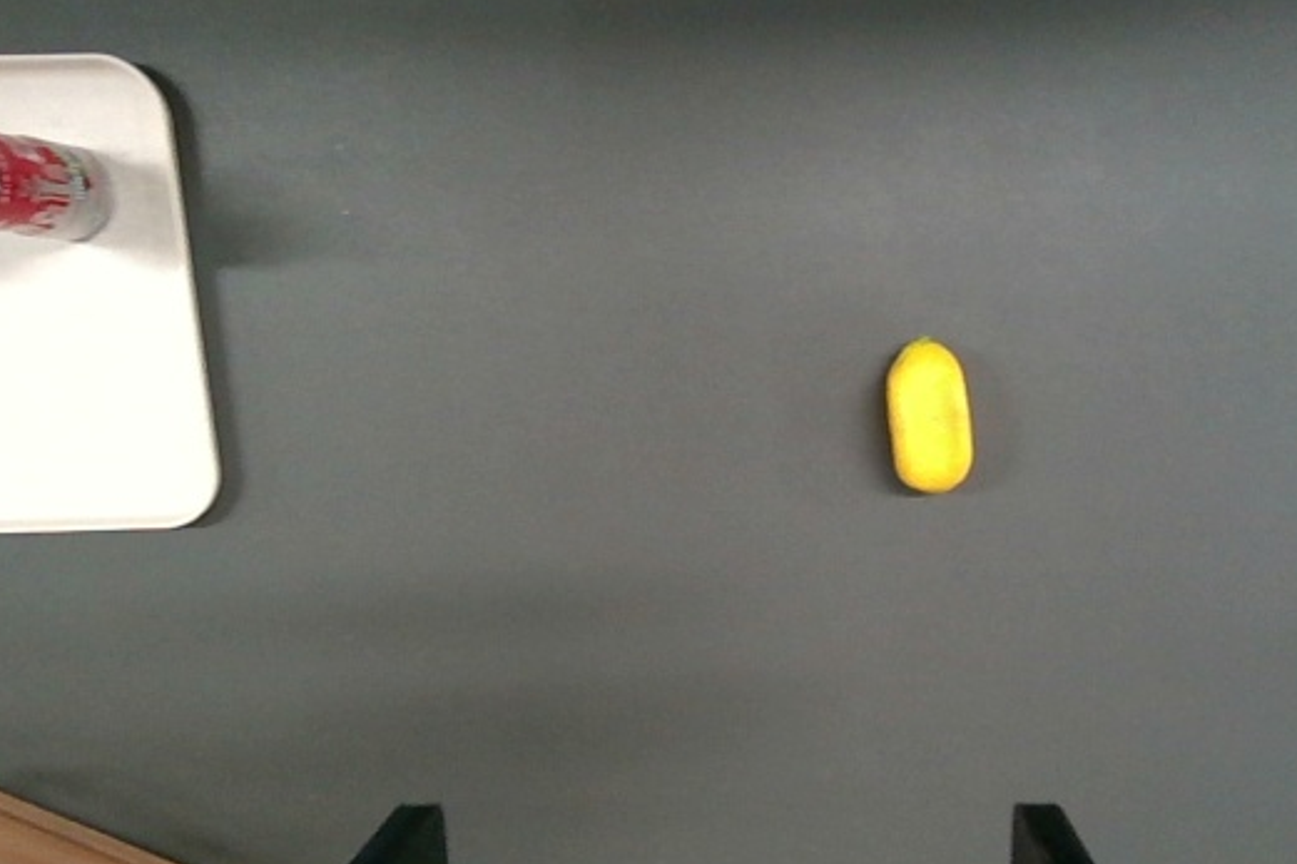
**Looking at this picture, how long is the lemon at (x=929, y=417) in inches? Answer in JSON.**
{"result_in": 3.4}

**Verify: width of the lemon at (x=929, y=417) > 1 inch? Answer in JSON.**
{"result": true}

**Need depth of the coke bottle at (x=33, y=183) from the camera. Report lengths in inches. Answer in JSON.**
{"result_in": 18.9}

